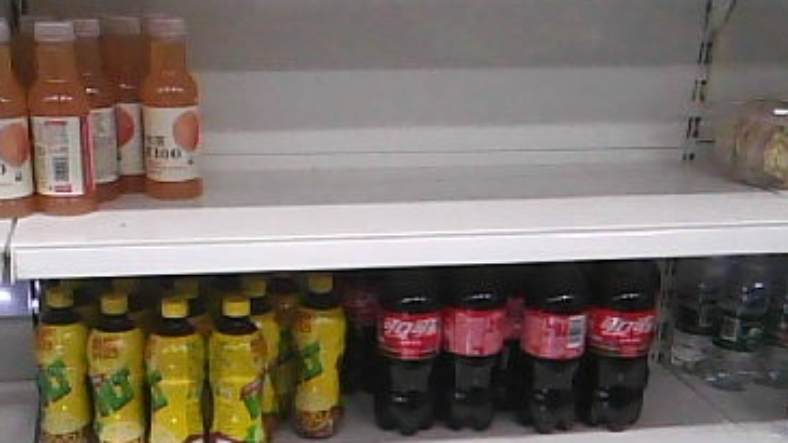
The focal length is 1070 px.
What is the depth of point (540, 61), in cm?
140.3
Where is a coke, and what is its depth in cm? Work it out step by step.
Position in the image: (622, 320)
Edge pixels: (587, 340), (650, 347)
Size in the image = sqrt((650 - 587)^2 + (347 - 340)^2) = 63 px
Real size ≈ 7.6 cm
Distance from the camera = focal length * real size / size in the image = 1070 * 7.6 / 63 = 129.1 cm
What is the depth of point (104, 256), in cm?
104.7
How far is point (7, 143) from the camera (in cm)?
110.3
